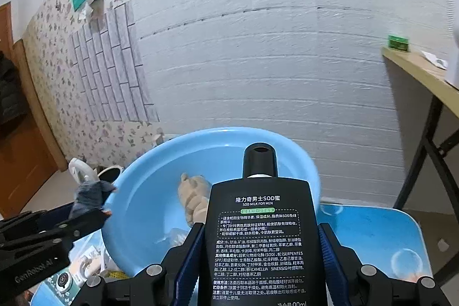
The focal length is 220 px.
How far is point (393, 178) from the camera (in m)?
0.743
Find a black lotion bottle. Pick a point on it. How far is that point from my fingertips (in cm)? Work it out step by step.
Where the fingertips would meet: at (260, 231), depth ~ 12.9 cm
Black lotion bottle: at (261, 258), depth ~ 9.2 cm
Forward = object depth - fingertip depth = 9.2 - 12.9 = -3.7 cm
Right of the fingertips ~ 0.0 cm
Down from the fingertips ~ 0.2 cm
Distance = sqrt(forward**2 + right**2 + down**2) = sqrt((-3.7)**2 + 0.0**2 + 0.2**2) = 3.7 cm
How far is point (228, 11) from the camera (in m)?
0.541
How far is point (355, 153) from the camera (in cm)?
73.6
